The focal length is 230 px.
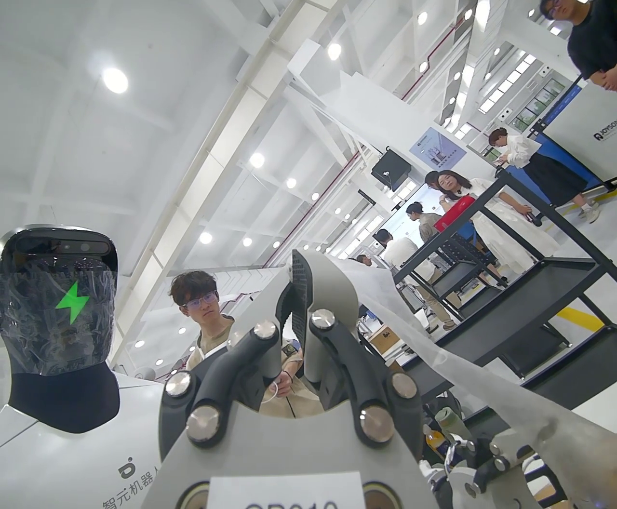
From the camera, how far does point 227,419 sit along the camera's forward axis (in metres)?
0.059

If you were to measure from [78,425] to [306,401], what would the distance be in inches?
27.17

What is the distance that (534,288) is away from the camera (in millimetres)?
689

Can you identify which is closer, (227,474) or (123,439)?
(227,474)

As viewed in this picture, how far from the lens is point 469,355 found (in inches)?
27.12

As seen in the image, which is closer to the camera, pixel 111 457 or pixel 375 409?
pixel 375 409

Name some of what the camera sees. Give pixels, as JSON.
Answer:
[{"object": "bag", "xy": [434, 347]}]

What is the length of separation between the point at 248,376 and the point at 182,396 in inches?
0.73

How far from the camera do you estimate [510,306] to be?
730 mm

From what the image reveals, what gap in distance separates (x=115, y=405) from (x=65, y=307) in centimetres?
16.6

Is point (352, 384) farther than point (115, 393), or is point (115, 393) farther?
point (115, 393)

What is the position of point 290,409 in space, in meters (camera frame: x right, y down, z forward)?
(-0.044, 0.529, 0.785)

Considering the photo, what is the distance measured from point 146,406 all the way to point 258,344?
0.440 metres

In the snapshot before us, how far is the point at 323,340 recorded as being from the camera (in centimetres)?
8.0

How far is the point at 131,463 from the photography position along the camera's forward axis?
0.290 m

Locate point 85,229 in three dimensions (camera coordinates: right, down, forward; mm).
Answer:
(-330, -37, 337)

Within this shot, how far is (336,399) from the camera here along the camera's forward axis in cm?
7.5

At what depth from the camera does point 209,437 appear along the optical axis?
2.07 inches
